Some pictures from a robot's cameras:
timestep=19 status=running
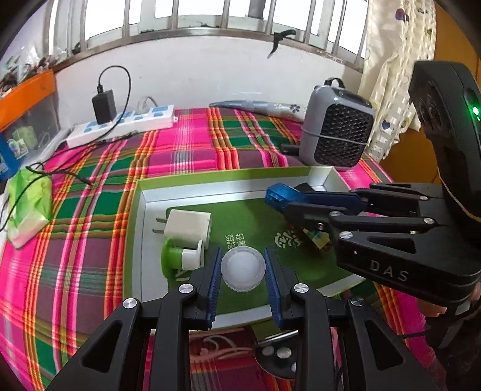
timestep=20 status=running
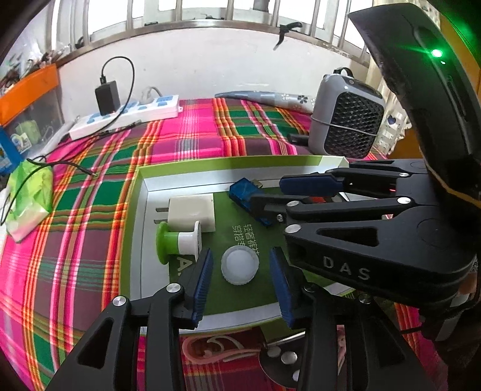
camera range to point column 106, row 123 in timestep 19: 295 millimetres
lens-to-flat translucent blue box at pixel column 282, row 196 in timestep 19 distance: 152 millimetres
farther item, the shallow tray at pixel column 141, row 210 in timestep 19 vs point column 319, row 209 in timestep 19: the shallow tray at pixel column 141, row 210 in timestep 19
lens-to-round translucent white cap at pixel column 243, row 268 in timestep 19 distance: 104 millimetres
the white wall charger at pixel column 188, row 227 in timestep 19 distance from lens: 156 millimetres
